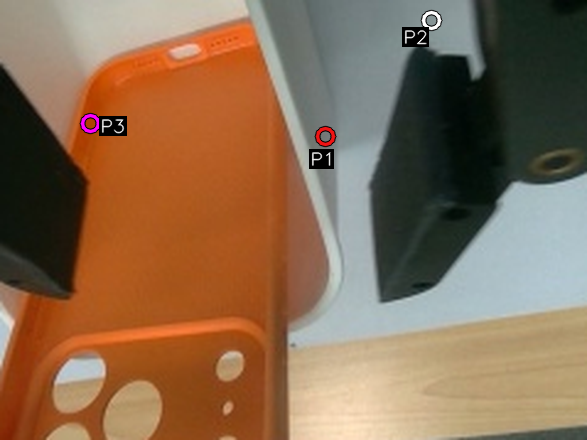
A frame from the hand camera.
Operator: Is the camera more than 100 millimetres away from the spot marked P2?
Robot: yes
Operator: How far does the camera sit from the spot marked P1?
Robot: The depth is 148 millimetres.
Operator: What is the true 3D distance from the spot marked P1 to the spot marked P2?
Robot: My estimate is 68 millimetres.
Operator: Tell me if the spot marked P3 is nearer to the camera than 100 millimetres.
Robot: no
